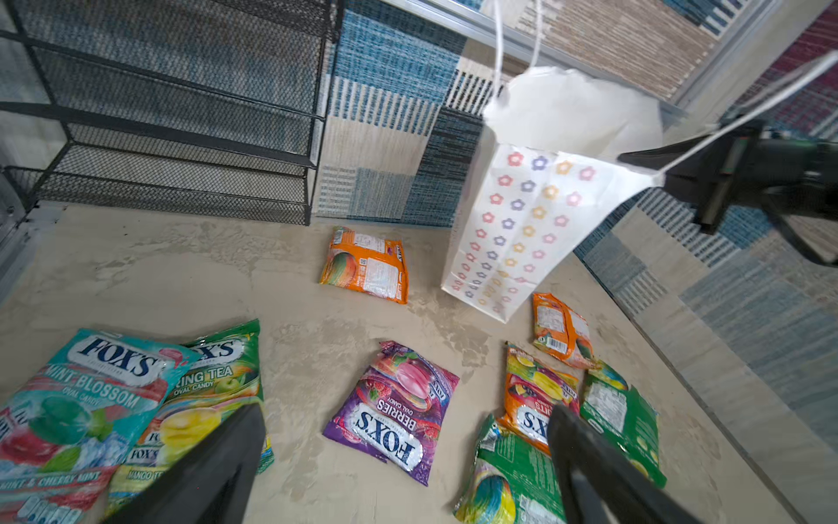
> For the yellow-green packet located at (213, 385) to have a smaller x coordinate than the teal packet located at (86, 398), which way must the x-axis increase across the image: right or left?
left
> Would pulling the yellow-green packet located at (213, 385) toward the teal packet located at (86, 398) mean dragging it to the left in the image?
yes
